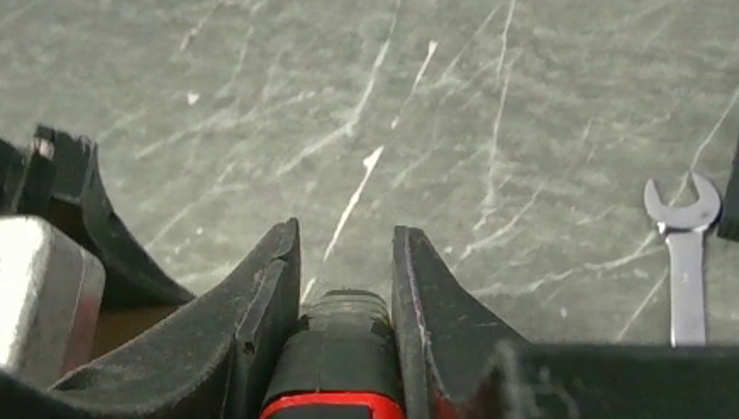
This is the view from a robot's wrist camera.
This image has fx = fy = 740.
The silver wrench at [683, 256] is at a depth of 0.45 m.
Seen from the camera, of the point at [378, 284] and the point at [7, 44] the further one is the point at [7, 44].
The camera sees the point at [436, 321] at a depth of 0.09 m.
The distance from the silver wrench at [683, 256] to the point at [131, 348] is 0.43 m.
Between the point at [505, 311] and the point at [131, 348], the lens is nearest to the point at [131, 348].
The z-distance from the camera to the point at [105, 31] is 0.69 m.
